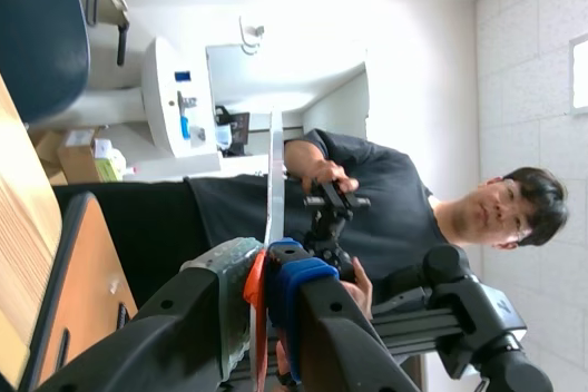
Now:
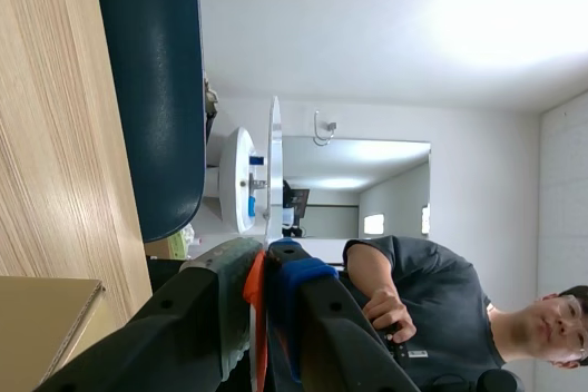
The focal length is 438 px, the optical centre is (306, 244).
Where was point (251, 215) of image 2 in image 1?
[185, 137]
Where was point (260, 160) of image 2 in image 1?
[186, 75]
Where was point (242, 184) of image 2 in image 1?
[170, 103]
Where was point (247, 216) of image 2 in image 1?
[182, 138]
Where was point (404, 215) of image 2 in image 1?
[348, 127]
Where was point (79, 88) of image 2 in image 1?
out of view
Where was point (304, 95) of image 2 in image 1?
out of view
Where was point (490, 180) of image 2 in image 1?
[428, 76]
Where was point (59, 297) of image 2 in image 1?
out of view
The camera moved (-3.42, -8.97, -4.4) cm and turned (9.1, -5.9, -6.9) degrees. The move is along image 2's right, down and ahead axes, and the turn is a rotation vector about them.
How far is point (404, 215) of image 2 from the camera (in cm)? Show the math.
In image 1: (348, 127)
Lens distortion: small
With the camera's turn undone = (348, 127) rotated by (-9.1, 5.9, 6.9) degrees = (402, 206)
Parallax in y = 206 - 215 = -9 px, too small to triangulate
Depth ≈ 287.1 cm
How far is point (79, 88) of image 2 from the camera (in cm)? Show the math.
In image 1: out of view, so can't triangulate
Depth ≈ 35.8 cm
